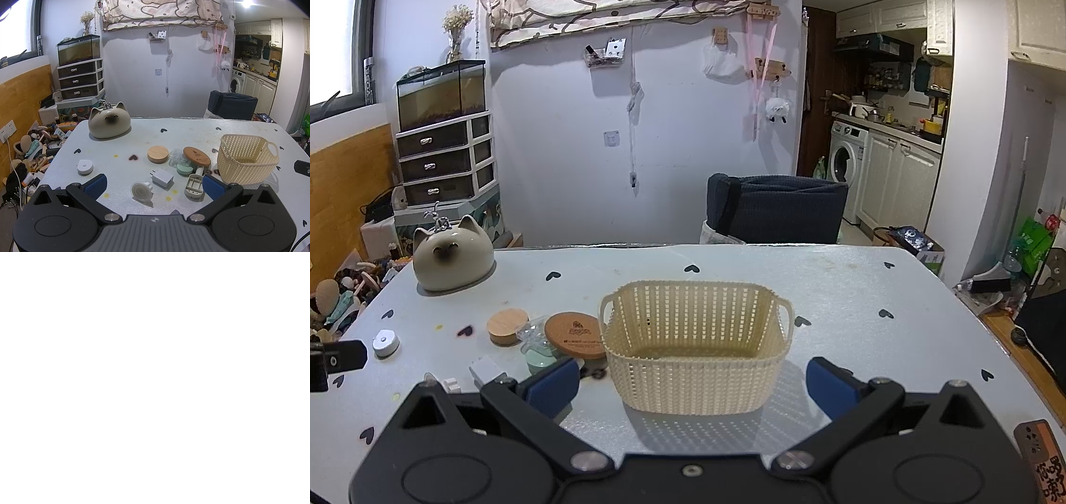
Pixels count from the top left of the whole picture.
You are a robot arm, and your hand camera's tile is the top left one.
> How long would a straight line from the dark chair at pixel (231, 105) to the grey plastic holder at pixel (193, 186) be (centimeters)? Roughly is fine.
68 centimeters
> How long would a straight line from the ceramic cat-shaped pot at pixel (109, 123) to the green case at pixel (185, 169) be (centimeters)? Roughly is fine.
32 centimeters
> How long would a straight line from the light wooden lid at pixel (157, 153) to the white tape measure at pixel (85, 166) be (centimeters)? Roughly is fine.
23 centimeters
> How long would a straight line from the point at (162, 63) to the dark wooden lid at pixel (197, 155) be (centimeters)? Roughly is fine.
93 centimeters
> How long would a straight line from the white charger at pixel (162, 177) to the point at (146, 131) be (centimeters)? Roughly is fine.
27 centimeters
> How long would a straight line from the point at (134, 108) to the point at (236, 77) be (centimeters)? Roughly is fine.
242 centimeters
